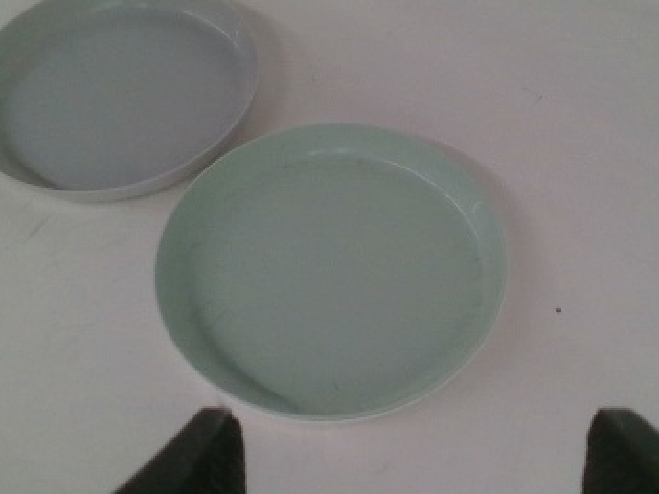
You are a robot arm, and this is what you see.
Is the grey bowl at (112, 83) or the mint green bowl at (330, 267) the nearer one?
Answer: mint green bowl
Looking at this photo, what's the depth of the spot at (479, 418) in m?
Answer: 0.418
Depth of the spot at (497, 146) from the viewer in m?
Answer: 0.504
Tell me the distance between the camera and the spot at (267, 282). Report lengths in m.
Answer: 0.464
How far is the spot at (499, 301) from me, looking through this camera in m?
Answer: 0.433
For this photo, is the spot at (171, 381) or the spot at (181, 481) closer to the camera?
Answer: spot at (181, 481)
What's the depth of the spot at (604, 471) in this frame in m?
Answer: 0.106
